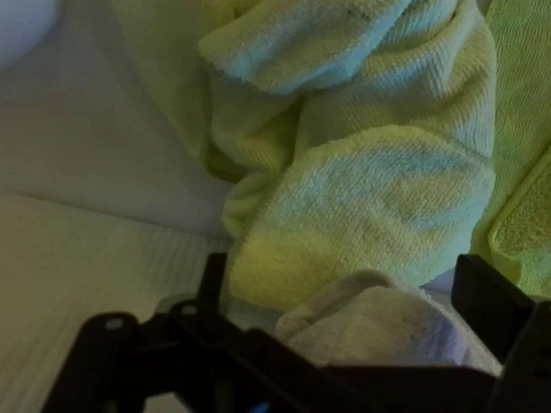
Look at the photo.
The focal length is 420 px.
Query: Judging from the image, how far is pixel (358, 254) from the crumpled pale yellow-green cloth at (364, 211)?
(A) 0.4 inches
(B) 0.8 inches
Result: B
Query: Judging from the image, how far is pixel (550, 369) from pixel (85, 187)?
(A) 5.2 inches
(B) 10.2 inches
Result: B
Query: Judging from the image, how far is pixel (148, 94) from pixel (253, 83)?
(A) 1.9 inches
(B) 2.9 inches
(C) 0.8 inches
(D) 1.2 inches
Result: B
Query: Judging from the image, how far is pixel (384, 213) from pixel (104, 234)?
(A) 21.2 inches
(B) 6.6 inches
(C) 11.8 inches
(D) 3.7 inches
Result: B
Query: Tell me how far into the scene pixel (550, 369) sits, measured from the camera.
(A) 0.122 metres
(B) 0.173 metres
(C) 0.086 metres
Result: C
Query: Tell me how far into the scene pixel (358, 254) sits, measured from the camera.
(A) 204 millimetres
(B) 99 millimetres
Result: A
